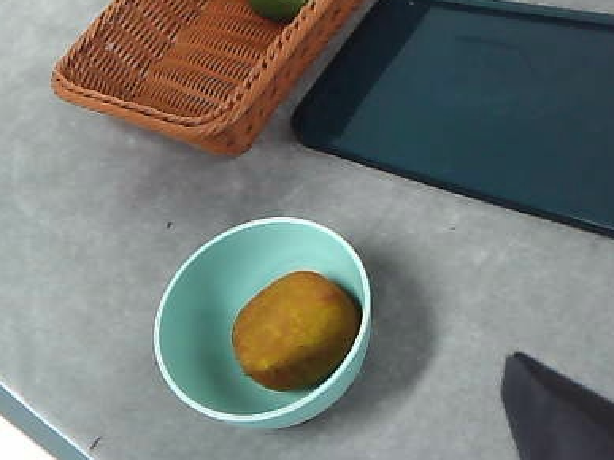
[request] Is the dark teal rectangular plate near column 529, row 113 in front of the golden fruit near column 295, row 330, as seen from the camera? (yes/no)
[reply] no
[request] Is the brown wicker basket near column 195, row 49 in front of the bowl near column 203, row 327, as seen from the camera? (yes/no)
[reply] no
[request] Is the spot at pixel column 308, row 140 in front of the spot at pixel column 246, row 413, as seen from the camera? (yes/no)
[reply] no
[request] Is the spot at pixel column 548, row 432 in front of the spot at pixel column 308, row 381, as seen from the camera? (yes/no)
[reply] yes
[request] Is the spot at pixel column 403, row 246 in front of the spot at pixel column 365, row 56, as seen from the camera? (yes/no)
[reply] yes
